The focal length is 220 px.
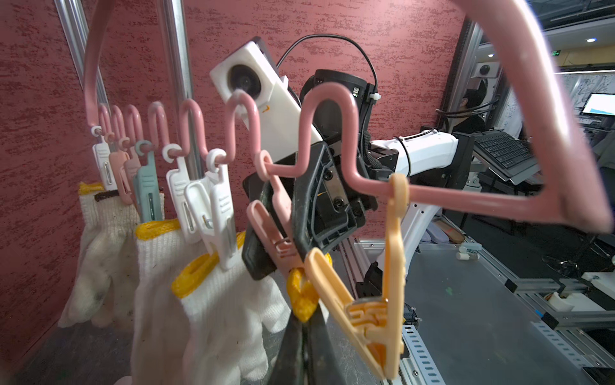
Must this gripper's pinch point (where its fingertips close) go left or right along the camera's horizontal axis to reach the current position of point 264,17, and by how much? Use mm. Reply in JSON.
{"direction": "left", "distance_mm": 106}

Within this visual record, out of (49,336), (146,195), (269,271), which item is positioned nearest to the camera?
(269,271)

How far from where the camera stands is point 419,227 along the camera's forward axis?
1.543 ft

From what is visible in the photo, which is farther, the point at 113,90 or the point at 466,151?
the point at 113,90

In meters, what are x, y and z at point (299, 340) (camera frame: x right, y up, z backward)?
(-0.002, -0.047, -0.073)

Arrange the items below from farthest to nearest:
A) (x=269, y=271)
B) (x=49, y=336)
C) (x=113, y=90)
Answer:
1. (x=113, y=90)
2. (x=49, y=336)
3. (x=269, y=271)

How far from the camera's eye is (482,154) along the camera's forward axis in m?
0.64

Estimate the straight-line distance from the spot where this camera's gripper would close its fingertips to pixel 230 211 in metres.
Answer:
0.07

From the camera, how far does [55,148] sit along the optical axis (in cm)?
49.6

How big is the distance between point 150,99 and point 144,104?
2.0 cm

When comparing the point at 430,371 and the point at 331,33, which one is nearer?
the point at 430,371

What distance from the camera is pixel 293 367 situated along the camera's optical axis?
0.208ft

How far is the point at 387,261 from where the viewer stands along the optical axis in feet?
0.24

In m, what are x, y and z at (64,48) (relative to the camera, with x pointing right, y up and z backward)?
(-0.576, 0.320, -0.516)

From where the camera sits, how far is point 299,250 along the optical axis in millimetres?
93

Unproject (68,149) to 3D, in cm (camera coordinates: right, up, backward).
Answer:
(-57.9, 9.3, -52.7)

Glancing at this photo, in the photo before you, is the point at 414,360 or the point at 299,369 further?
the point at 414,360

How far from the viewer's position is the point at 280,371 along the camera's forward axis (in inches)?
2.44

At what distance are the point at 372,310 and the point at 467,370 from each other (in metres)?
0.61

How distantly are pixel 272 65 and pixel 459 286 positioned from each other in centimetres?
81.9

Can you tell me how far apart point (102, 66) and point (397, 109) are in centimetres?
83.8

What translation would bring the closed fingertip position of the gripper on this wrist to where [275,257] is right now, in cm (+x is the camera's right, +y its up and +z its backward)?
(-1.5, 2.0, -1.2)

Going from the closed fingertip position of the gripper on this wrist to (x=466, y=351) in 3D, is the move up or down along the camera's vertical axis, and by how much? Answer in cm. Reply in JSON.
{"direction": "down", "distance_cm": 30.1}

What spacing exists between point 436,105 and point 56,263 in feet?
3.57

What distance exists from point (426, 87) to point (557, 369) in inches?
28.34

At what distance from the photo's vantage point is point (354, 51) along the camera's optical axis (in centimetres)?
60.3

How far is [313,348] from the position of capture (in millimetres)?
69
